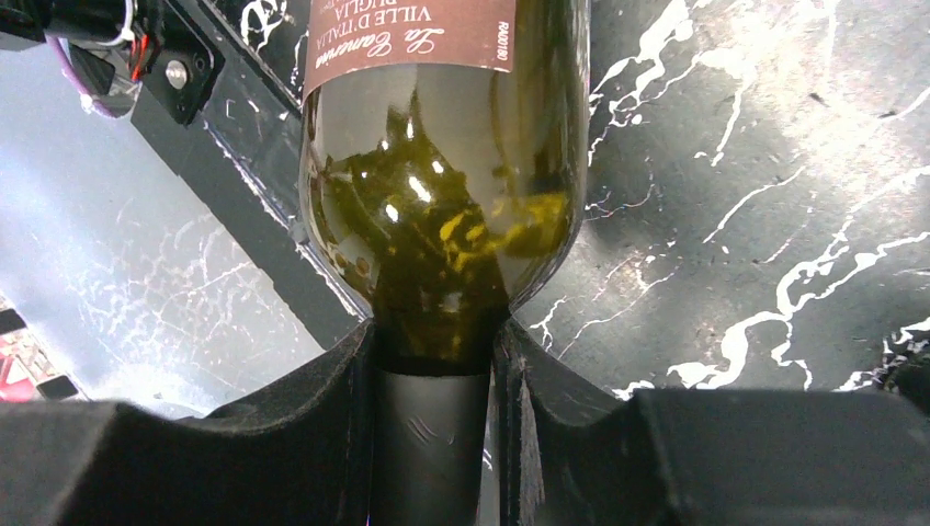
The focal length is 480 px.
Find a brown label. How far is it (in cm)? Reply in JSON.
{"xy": [370, 33], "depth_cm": 9.5}
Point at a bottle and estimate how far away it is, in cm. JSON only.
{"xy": [443, 163], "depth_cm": 9.6}
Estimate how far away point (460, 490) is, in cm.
11.3
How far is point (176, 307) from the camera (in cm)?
44.6
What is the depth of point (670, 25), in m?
0.222
